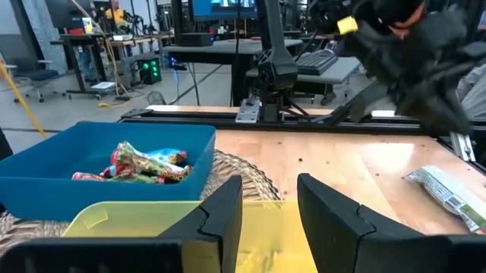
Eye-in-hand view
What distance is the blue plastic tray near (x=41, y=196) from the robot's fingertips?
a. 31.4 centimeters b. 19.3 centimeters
a. 31.4 centimeters
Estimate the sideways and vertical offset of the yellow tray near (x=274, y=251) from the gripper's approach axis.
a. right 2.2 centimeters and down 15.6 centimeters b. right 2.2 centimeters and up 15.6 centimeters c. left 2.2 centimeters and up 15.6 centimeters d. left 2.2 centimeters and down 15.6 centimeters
a. right 2.2 centimeters and down 15.6 centimeters
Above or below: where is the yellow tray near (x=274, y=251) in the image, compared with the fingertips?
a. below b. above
a. below
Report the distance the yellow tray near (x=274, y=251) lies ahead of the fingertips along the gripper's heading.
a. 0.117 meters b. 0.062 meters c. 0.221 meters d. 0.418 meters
a. 0.117 meters
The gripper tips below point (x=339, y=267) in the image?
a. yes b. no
b. no
